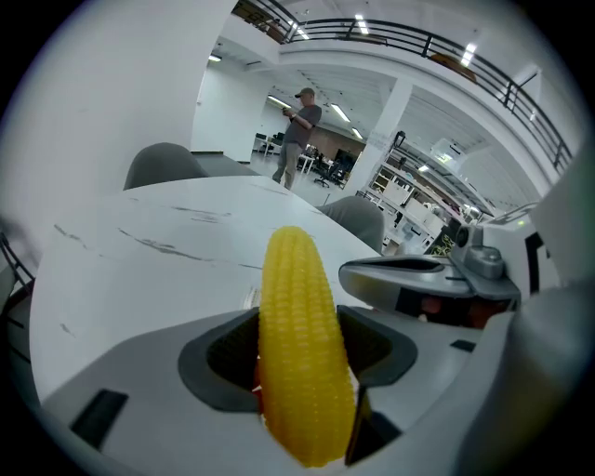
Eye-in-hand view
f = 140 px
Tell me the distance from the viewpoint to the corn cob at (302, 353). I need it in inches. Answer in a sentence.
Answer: The corn cob at (302, 353) appears at a camera distance of 2 inches.
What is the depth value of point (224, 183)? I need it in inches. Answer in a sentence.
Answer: From the lens, point (224, 183) is about 15 inches away.
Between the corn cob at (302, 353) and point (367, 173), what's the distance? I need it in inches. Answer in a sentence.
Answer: The 3D distance between the corn cob at (302, 353) and point (367, 173) comes to 82 inches.
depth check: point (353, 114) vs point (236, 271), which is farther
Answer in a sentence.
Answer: Of the two, point (353, 114) and point (236, 271), the farther is point (353, 114).
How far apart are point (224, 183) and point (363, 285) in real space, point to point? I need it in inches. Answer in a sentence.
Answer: The distance separating point (224, 183) and point (363, 285) is roughly 18 inches.
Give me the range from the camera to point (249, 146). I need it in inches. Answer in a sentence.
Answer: Point (249, 146) is at a depth of 155 inches.
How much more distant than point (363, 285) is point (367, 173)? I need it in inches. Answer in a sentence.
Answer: In this image, point (367, 173) is behind point (363, 285) by roughly 62 inches.
